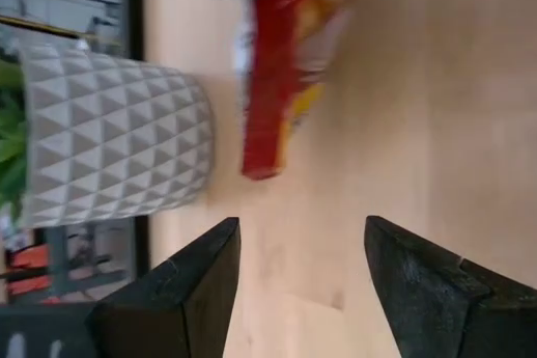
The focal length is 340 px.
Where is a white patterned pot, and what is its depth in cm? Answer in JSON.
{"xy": [120, 113], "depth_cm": 22.0}
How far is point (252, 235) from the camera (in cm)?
24.5
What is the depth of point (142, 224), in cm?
36.8
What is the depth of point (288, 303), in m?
0.221
